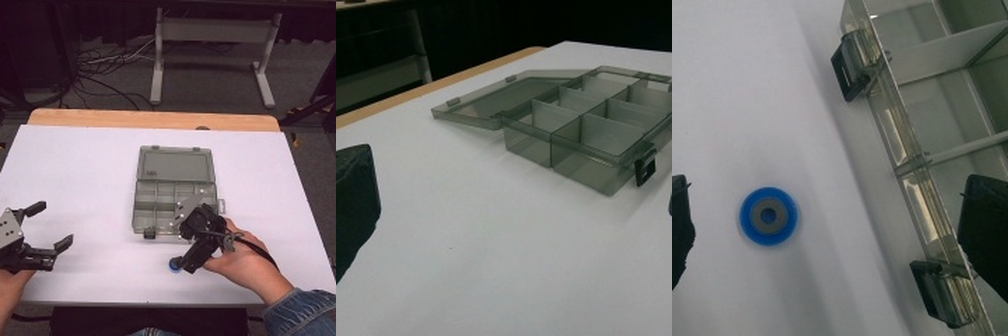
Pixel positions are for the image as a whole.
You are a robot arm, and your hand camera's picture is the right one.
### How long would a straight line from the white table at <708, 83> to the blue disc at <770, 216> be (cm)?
8.3 cm.

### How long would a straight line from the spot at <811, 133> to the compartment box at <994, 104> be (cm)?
10.2 cm.

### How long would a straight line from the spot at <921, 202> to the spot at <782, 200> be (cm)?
6.7 cm.

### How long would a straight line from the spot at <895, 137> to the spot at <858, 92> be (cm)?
3.2 cm.

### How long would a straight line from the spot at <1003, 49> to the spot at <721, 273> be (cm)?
17.9 cm.

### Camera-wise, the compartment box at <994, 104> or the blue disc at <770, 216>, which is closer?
The blue disc.

